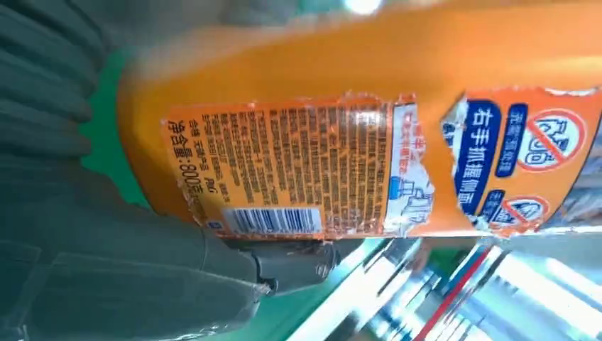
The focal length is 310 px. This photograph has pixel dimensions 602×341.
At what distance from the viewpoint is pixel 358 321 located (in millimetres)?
877

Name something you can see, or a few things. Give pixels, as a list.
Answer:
- bottle label (297, 171)
